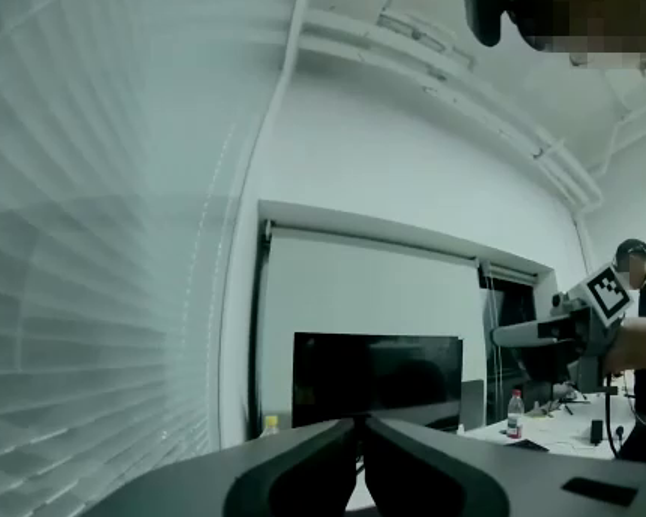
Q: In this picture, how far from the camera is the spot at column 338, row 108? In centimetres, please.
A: roughly 122.2 centimetres
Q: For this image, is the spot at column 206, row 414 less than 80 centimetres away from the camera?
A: yes
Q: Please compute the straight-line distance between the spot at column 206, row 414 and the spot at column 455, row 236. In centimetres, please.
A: roughly 122.7 centimetres
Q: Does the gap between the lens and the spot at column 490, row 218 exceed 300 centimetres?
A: no
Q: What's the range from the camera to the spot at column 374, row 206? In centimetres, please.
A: roughly 98.9 centimetres
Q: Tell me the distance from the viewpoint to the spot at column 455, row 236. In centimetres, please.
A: roughly 104.5 centimetres
